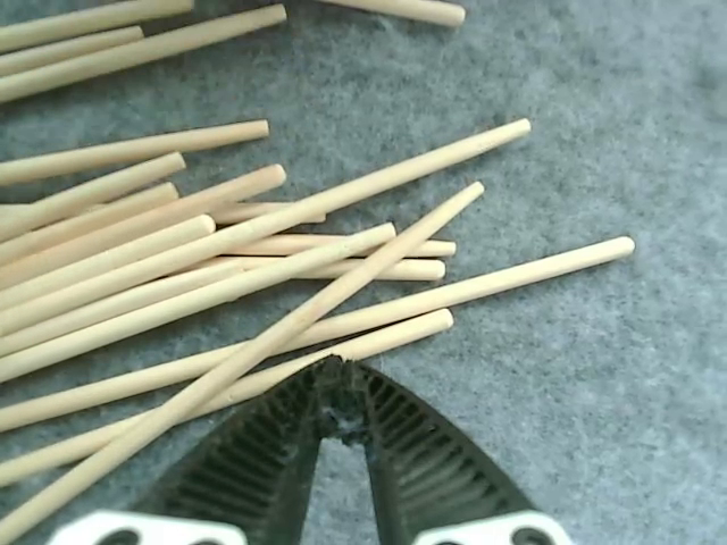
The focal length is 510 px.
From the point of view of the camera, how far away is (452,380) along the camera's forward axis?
0.14 meters

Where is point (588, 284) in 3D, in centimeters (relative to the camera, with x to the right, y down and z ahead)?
(6.2, 0.3, 14.9)

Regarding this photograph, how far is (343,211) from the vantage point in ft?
0.48

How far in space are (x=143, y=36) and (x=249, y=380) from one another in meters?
0.10

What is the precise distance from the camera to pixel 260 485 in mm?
85

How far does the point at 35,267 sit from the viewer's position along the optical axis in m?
0.13

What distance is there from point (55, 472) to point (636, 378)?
15.5cm

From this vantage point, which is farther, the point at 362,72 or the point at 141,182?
the point at 362,72

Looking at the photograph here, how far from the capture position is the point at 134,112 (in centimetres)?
14.4

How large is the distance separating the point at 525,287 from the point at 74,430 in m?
0.12

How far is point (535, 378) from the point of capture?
14.3 cm

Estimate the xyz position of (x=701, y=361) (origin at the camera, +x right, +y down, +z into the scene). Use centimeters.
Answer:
(9.4, 2.6, 14.9)

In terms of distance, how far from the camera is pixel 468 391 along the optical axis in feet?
0.46

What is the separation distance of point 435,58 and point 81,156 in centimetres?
10.3

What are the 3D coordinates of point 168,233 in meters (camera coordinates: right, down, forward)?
(-0.053, -0.010, 0.130)

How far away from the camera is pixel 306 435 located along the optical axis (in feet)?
0.32

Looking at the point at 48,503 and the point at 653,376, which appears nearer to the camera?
the point at 48,503

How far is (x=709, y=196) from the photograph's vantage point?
0.16 meters

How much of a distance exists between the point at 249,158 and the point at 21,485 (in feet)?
0.33

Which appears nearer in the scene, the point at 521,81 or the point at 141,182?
the point at 141,182

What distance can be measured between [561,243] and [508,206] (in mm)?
19
